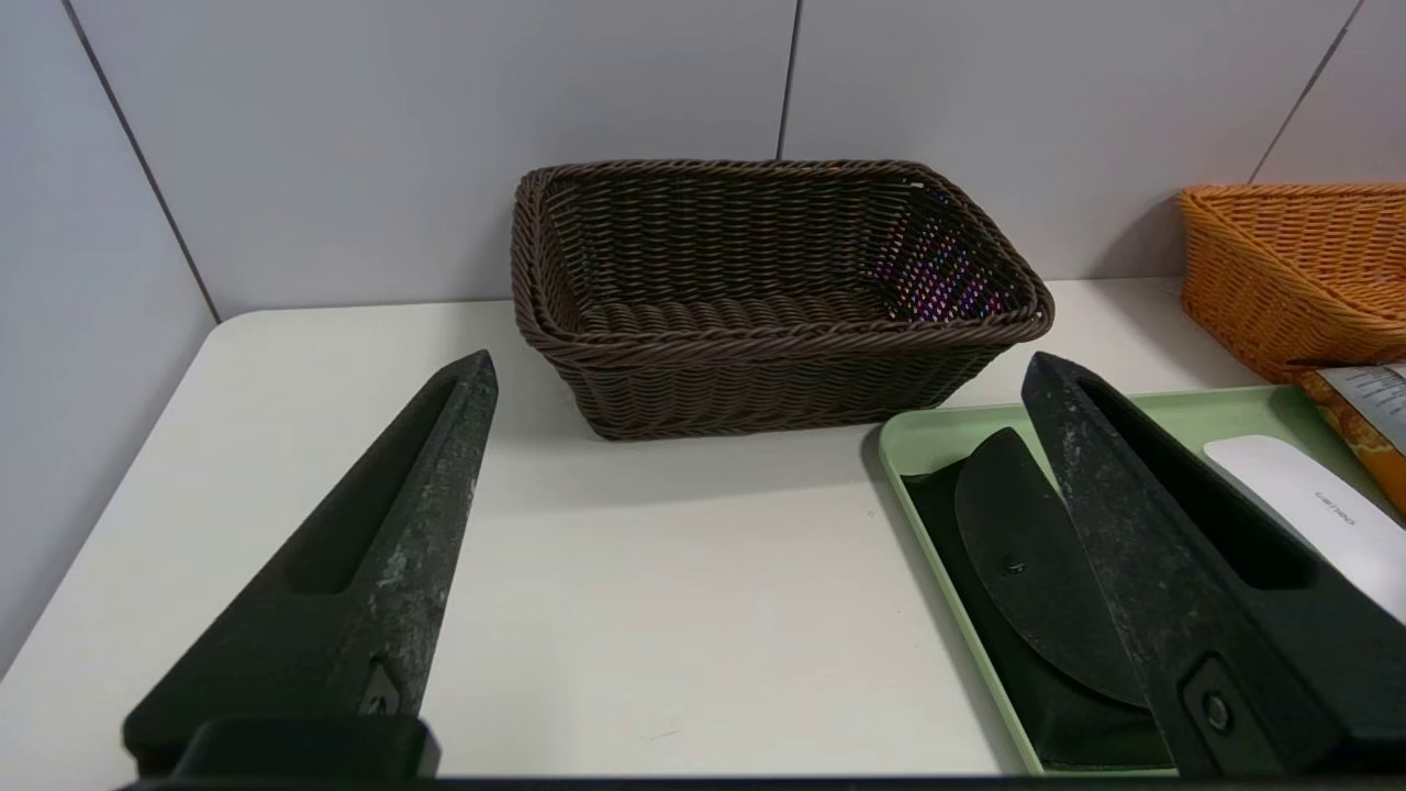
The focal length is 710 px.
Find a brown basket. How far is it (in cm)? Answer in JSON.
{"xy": [754, 294], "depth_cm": 53.8}
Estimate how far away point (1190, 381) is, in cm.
51.3
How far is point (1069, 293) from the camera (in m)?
0.59
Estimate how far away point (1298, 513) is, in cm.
37.1
